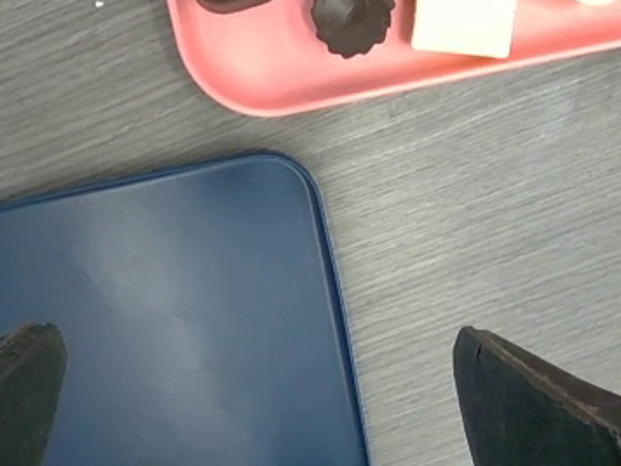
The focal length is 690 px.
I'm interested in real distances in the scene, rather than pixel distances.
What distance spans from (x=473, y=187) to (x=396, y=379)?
3.64 inches

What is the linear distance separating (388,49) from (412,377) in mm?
144

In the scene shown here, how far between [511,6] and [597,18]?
0.133ft

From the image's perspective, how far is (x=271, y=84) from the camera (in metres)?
0.268

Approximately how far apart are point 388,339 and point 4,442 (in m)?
0.212

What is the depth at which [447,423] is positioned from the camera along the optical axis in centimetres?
31.9

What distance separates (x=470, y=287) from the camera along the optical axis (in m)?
0.301

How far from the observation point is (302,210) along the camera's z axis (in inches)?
11.24

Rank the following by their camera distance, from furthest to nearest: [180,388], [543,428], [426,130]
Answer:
1. [180,388]
2. [426,130]
3. [543,428]

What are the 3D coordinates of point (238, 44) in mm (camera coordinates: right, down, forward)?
(-28, -72, 264)

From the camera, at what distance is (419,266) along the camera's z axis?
29.7 cm

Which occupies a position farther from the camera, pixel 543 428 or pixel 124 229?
pixel 124 229

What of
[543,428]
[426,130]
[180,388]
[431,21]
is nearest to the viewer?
[543,428]

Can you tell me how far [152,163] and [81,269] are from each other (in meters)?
0.056

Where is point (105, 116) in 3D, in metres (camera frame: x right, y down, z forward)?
(-0.082, -0.047, 0.270)

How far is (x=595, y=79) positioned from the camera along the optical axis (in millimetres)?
280

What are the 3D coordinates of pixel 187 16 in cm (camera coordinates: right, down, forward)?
(-4.6, -8.1, 25.7)

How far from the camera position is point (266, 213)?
0.935ft

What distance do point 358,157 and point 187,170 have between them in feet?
0.228

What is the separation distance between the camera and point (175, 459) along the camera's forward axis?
0.315 meters

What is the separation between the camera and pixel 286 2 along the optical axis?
26.1 cm

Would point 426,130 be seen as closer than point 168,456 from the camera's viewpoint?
Yes
